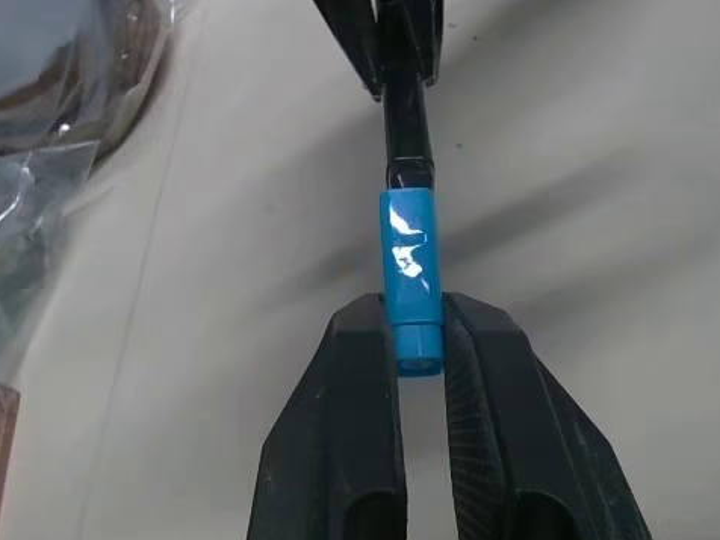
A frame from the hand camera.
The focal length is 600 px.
the cap @ (410, 280) compared to point (309, 307), nearer: The cap @ (410, 280)
estimated depth of point (607, 97): 194mm
point (572, 236) camera distance: 173mm
closer to viewer point (578, 223) vs point (406, 73): Point (406, 73)
depth of point (158, 230): 354mm
point (578, 223)–the cap @ (410, 280) distance: 91mm
